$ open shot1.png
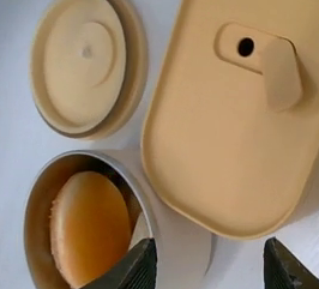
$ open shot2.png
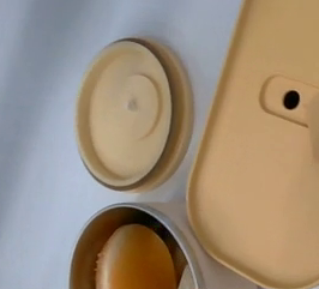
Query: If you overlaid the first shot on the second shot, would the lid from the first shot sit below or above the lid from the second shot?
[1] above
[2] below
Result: [1]
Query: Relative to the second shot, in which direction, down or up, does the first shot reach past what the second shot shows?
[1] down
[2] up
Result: [1]
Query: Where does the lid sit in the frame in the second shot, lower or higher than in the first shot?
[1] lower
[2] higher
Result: [1]
